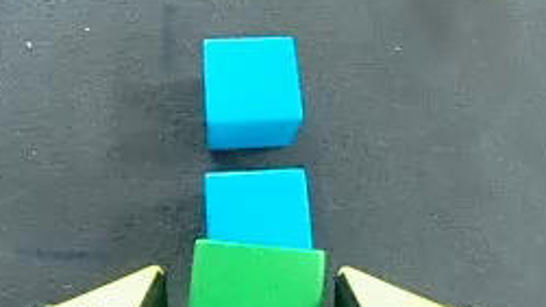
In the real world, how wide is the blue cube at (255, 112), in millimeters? 30 millimeters.
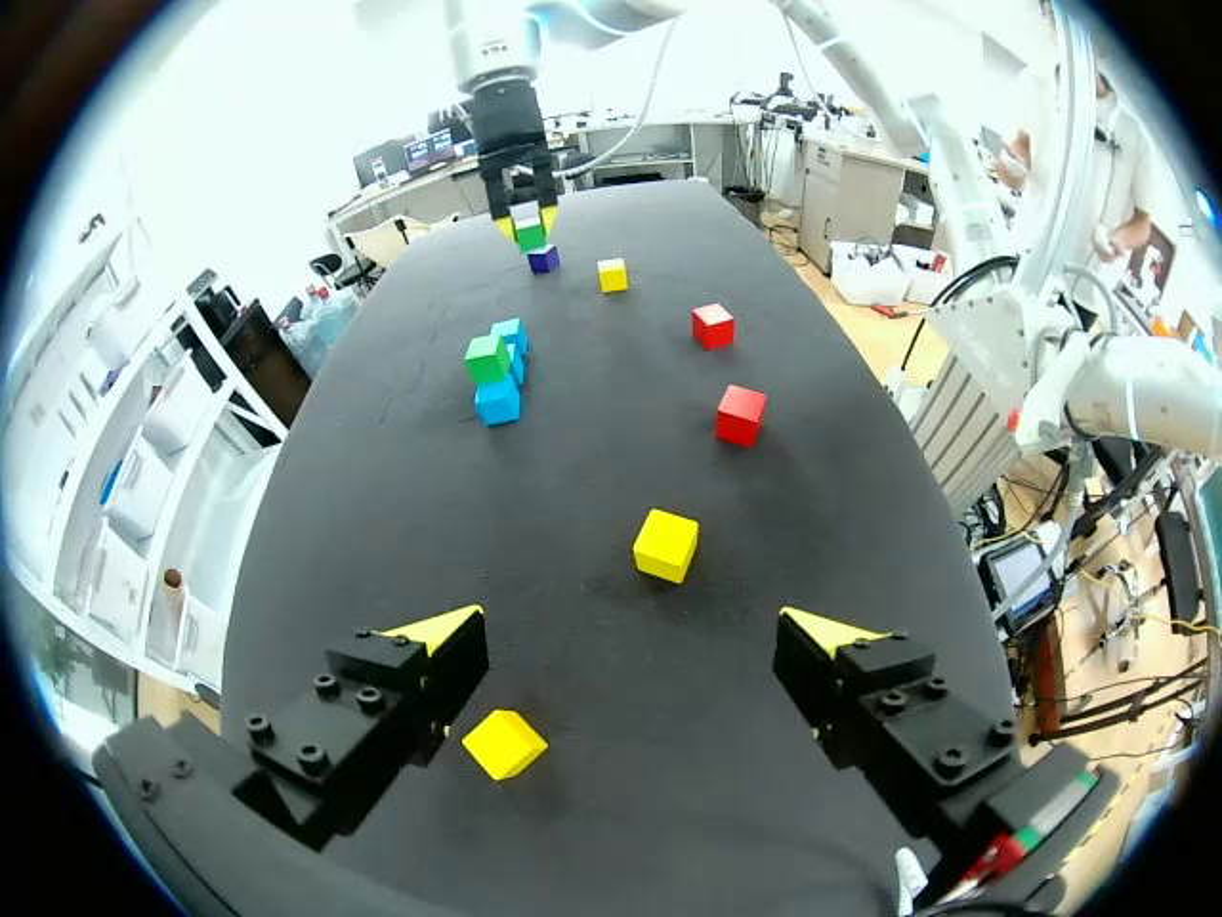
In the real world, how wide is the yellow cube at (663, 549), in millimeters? 33 millimeters.
